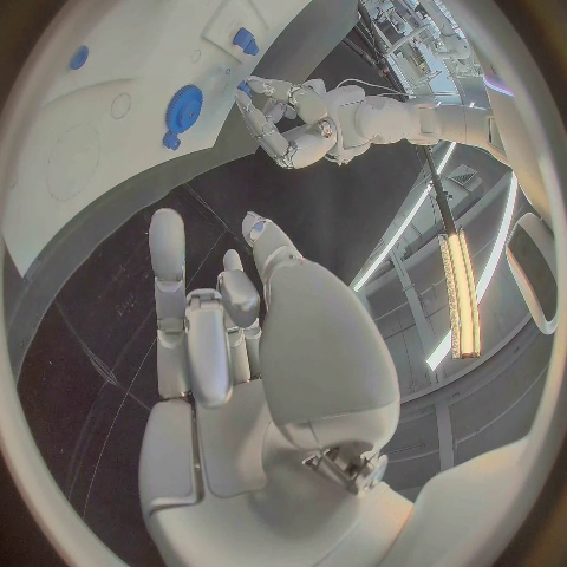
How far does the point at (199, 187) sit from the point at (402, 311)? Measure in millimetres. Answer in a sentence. The distance is about 3080mm.
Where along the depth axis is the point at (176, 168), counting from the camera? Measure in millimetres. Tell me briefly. 240mm or so.
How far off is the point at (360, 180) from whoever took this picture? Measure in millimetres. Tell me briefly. Estimated at 785mm.
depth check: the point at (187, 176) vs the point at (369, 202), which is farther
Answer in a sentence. The point at (369, 202) is further.
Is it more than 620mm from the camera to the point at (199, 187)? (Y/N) Y.
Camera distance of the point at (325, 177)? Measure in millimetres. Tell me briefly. 795mm from the camera.
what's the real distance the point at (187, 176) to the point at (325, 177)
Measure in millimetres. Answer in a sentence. I get 738mm.
